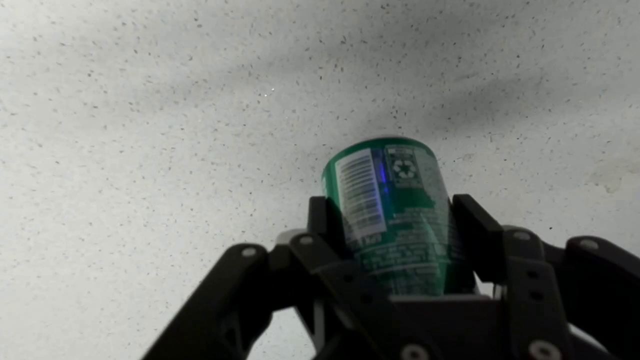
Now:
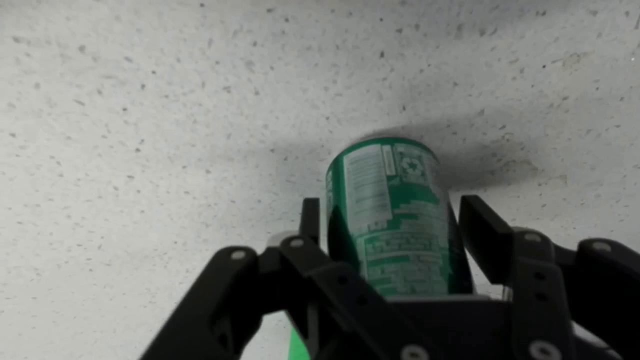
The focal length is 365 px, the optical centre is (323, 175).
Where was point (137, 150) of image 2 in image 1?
[251, 215]
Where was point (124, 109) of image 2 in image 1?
[250, 193]
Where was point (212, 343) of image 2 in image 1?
on the gripper
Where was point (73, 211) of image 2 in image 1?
[205, 256]
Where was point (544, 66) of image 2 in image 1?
[454, 160]
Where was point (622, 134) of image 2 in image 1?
[510, 193]
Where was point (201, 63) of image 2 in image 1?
[291, 169]
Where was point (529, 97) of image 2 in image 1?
[452, 176]
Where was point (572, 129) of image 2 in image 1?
[481, 192]
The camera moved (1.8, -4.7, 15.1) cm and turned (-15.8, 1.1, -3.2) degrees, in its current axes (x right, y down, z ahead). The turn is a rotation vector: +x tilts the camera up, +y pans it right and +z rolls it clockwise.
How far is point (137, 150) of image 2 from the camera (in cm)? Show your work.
In image 1: (251, 215)
Lens distortion: small
Corrected for the turn = (251, 215) rotated by (15.8, -1.1, 3.2) degrees = (244, 109)
Shift in x = 244 - 137 = 107 px
Pixels from centre = 244 - 323 = -79 px
Depth = (focal length × move right - pixels from centre × move ahead) / shift = (365 × 1.8 - (-79) × 15.1) / 107 = (657 - (-1192.9)) / 107 = 1849.9 / 107 = 17.3 cm
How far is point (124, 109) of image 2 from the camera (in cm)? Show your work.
In image 1: (250, 193)
Lens distortion: small
Corrected for the turn = (250, 193) rotated by (15.8, -1.1, 3.2) degrees = (243, 86)
Shift in x = 243 - 124 = 119 px
Pixels from centre = 243 - 323 = -80 px
Depth = (focal length × move right - pixels from centre × move ahead) / shift = (365 × 1.8 - (-80) × 15.1) / 119 = (657 - (-1208)) / 119 = 1865 / 119 = 15.7 cm
